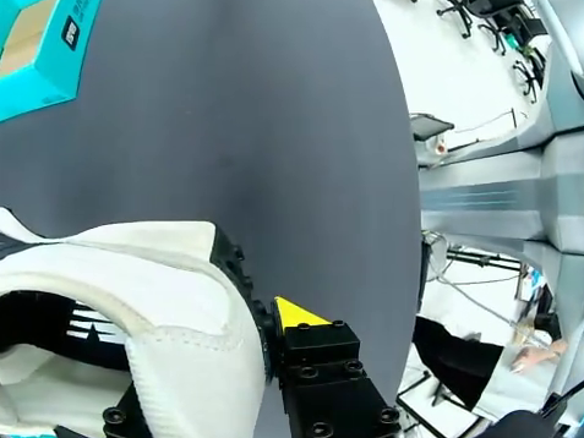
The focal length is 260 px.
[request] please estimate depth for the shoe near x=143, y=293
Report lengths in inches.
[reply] 2.3 in.
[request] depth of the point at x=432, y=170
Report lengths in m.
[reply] 0.840 m.
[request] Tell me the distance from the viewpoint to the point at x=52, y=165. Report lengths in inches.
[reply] 11.4 in.
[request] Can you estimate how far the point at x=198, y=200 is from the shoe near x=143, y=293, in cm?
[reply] 33.3 cm.
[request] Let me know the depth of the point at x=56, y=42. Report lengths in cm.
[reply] 19.4 cm.
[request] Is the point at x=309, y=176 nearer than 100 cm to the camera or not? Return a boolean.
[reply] True
